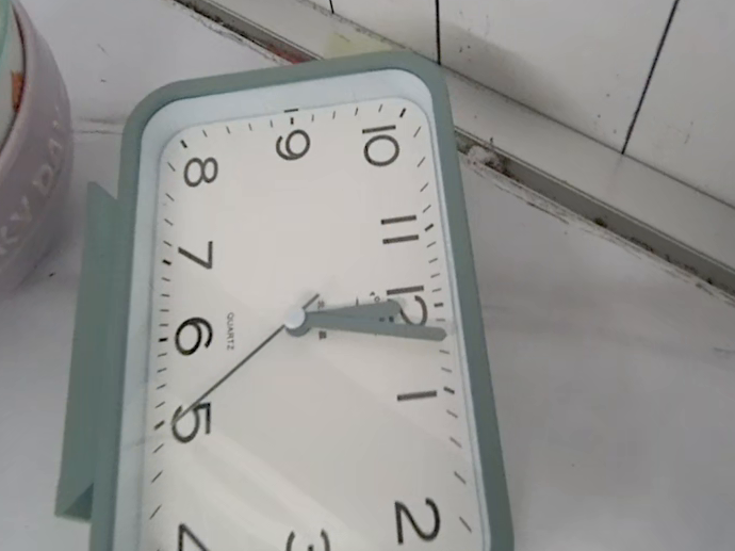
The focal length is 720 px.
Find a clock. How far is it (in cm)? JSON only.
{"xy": [280, 419], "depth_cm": 18.0}
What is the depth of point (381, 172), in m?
0.21
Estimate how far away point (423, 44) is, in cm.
27.5
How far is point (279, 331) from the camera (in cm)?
19.0
